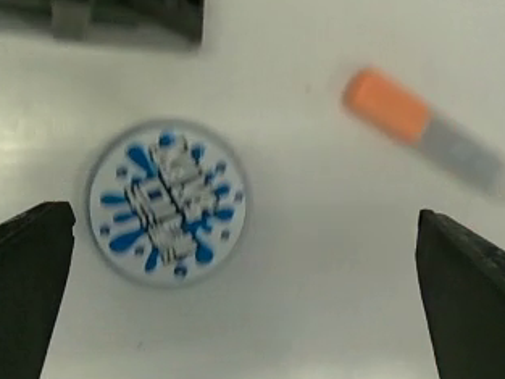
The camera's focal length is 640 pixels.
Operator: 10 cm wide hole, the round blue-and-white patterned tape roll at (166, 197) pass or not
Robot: yep
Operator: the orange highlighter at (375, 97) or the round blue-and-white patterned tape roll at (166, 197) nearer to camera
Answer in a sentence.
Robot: I'd say the round blue-and-white patterned tape roll.
